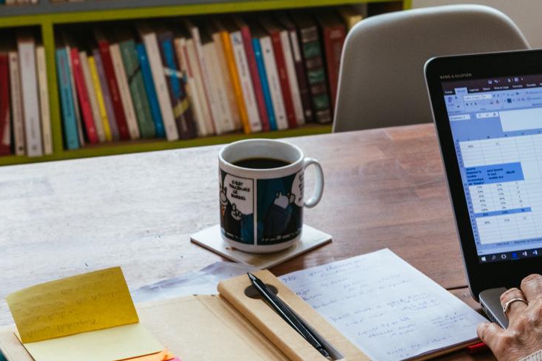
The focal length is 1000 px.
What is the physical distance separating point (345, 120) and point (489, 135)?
0.76m

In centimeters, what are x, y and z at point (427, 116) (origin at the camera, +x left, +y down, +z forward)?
(-29, -12, 187)

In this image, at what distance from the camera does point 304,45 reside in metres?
2.68

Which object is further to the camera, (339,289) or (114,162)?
(114,162)

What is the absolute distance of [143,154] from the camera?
4.94 feet

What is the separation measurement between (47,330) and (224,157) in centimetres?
33

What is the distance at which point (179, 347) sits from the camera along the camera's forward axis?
982mm

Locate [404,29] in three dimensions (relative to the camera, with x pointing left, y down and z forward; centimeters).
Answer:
(-24, -27, 183)

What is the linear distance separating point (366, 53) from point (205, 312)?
0.87 m

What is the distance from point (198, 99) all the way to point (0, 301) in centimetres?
159

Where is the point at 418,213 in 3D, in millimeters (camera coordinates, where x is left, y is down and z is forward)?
(-195, 44, 1313)

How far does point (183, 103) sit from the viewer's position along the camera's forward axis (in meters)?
2.64

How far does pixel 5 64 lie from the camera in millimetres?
2498

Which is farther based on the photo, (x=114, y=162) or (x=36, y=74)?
(x=36, y=74)

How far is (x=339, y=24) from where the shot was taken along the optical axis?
271 cm

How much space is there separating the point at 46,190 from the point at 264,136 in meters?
1.40

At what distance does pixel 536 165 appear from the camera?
42.6 inches

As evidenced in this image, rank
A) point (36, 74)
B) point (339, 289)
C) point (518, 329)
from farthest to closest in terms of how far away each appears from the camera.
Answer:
1. point (36, 74)
2. point (339, 289)
3. point (518, 329)

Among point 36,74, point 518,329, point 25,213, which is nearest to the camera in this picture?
point 518,329

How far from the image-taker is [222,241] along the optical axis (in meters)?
1.23

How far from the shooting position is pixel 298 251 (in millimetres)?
1204

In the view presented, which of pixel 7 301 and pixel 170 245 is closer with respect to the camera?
pixel 7 301

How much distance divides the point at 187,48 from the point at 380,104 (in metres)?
0.87
